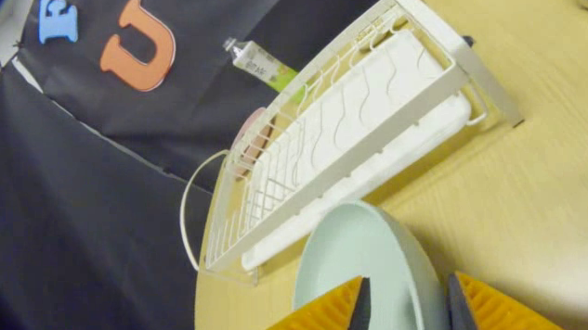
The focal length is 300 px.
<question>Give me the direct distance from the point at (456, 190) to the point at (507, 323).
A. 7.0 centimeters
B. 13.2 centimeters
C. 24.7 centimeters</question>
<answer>B</answer>
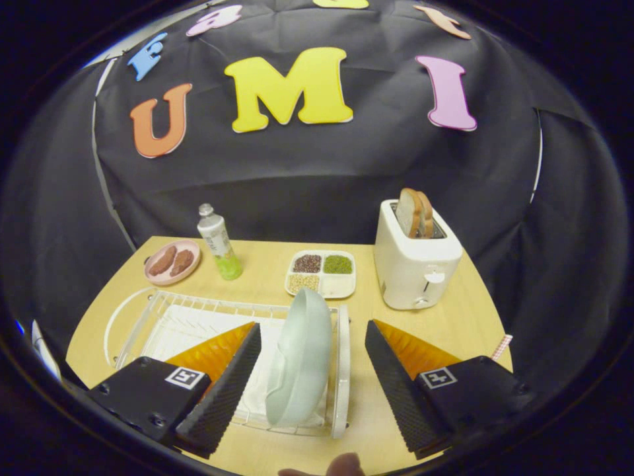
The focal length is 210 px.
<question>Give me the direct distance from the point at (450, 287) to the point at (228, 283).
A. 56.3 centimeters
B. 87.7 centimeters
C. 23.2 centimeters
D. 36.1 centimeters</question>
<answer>A</answer>
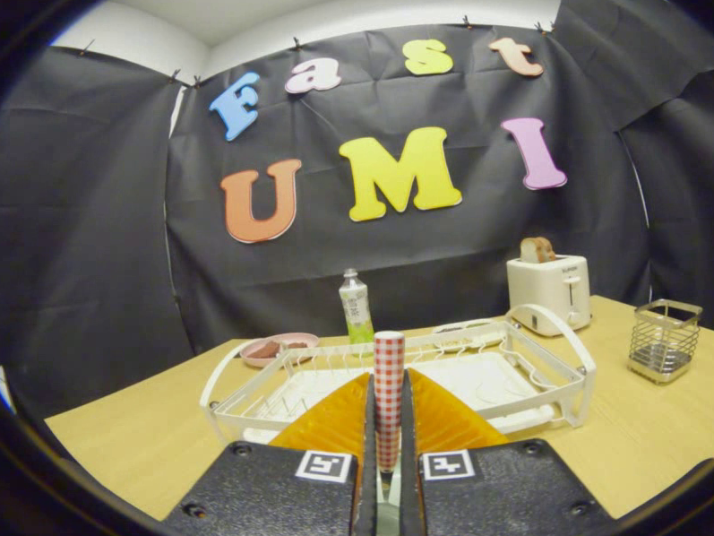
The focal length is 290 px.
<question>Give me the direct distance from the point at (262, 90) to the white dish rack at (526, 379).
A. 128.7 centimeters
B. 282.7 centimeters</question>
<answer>A</answer>
